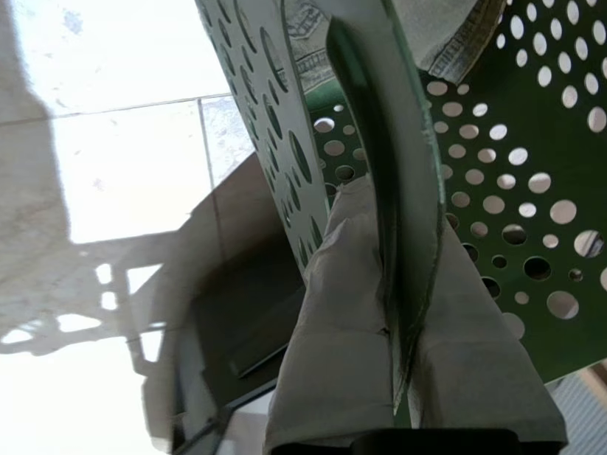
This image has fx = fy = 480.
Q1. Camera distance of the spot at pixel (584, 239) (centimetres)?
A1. The spot at pixel (584, 239) sits about 25.7 centimetres away.

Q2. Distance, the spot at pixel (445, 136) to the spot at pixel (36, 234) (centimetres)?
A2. Estimated: 42.7 centimetres.

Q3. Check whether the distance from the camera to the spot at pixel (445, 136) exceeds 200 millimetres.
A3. Yes.

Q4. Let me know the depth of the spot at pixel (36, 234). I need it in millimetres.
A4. The depth is 518 millimetres.

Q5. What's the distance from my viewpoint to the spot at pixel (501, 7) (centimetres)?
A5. That's 31.8 centimetres.

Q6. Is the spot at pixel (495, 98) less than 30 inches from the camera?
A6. Yes.

